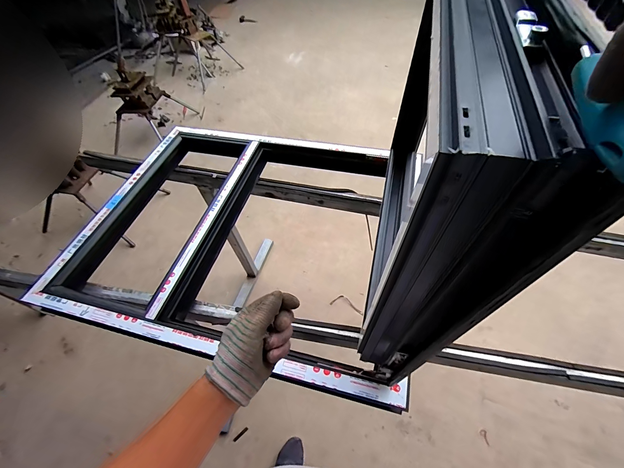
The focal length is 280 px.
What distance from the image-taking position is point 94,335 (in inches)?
62.87

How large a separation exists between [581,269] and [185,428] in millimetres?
1991

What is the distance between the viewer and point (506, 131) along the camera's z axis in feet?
0.486

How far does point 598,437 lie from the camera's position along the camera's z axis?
1156mm

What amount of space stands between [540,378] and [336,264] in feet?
3.980

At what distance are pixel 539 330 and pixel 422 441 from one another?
2.794 ft

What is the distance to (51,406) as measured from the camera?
4.655ft

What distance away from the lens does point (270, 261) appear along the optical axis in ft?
5.739

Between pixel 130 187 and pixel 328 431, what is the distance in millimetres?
1223

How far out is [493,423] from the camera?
1256 millimetres

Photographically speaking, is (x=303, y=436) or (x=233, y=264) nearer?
(x=303, y=436)

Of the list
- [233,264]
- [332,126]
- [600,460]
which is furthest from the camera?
[332,126]

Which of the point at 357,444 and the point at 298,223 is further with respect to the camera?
the point at 298,223

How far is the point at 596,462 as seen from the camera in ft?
3.689

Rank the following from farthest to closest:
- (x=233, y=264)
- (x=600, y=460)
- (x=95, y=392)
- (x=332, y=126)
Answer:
(x=332, y=126), (x=233, y=264), (x=95, y=392), (x=600, y=460)

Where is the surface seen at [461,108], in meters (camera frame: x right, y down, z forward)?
(0.085, -0.072, 0.163)

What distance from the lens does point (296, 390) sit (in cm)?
131.7

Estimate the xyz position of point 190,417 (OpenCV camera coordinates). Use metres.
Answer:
(-0.142, 0.214, 0.332)

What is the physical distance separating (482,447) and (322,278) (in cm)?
103.1

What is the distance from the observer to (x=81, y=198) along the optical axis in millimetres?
1854

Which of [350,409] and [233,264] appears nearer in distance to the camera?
[350,409]

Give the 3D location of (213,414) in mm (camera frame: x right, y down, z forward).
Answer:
(-116, 212, 334)

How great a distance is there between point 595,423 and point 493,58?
169.0 centimetres
